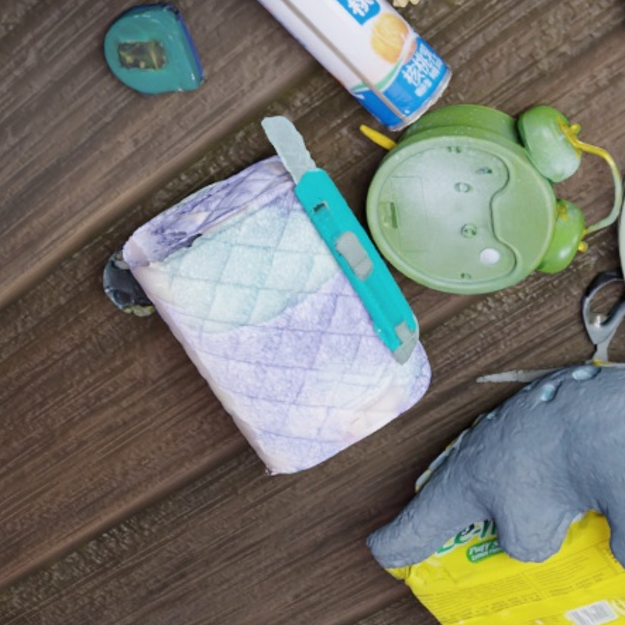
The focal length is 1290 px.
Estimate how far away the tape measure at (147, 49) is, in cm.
79.2
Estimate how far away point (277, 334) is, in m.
0.809
